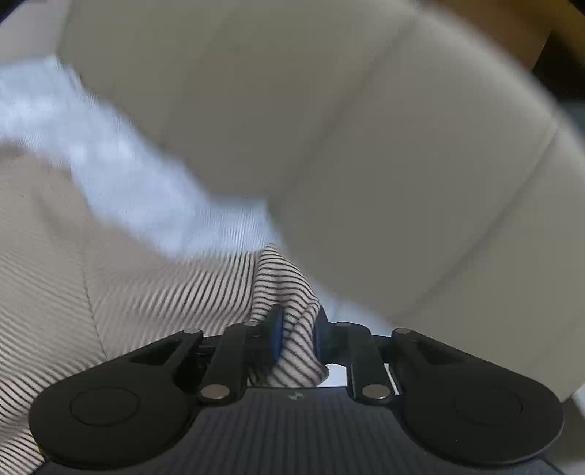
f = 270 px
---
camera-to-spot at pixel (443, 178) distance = 24 cm
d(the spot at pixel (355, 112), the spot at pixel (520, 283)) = 27 cm
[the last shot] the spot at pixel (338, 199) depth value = 28 cm
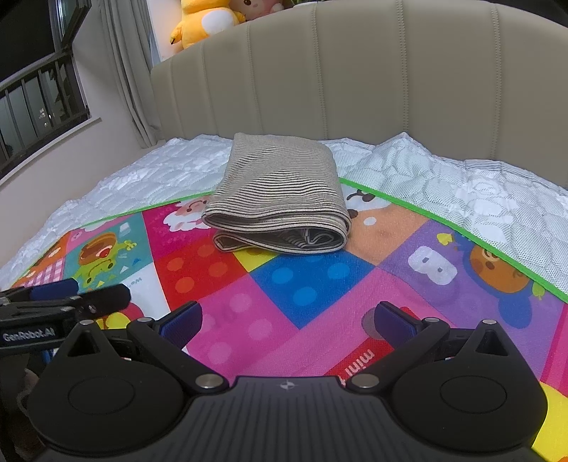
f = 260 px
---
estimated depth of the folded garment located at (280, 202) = 29 cm
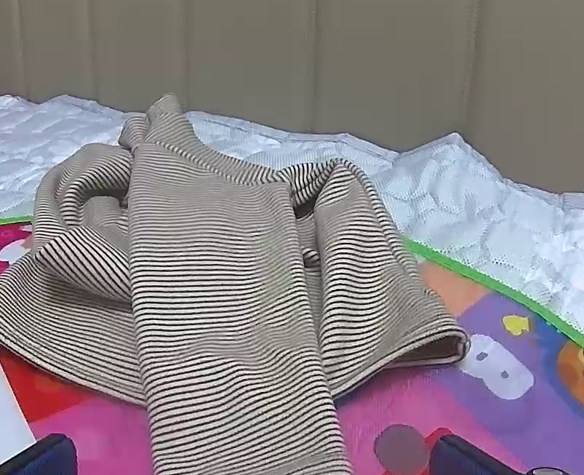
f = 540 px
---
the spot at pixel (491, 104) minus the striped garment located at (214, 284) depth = 21 cm
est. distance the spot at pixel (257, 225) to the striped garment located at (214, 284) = 6 cm
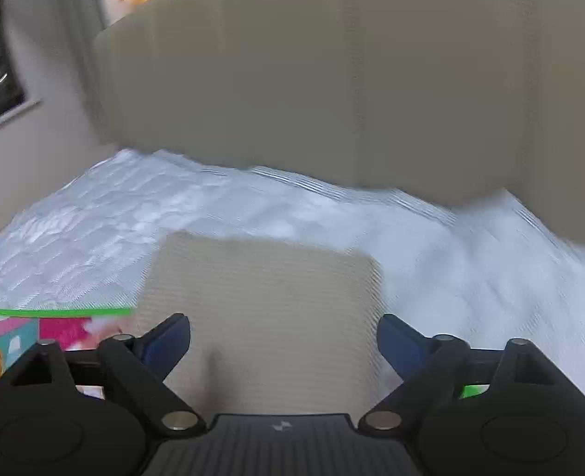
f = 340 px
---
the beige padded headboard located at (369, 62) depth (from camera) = 33 cm
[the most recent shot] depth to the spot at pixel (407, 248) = 31 cm
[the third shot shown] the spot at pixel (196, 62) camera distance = 69 cm
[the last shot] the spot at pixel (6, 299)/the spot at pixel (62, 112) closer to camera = the spot at pixel (6, 299)
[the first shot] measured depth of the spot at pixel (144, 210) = 25 cm
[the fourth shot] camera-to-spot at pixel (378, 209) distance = 37 cm
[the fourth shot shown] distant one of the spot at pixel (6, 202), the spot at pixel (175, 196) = the spot at pixel (6, 202)
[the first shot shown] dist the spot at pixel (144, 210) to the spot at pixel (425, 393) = 29 cm
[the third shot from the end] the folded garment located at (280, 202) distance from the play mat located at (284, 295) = 10 cm
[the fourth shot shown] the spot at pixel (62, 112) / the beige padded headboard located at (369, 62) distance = 152 cm
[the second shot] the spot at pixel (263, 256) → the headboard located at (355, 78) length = 40 cm
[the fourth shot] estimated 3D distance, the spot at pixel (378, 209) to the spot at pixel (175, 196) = 30 cm
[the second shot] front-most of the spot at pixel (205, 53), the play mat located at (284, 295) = the play mat located at (284, 295)
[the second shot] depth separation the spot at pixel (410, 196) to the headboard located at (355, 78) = 11 cm
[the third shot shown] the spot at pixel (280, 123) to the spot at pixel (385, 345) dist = 43 cm
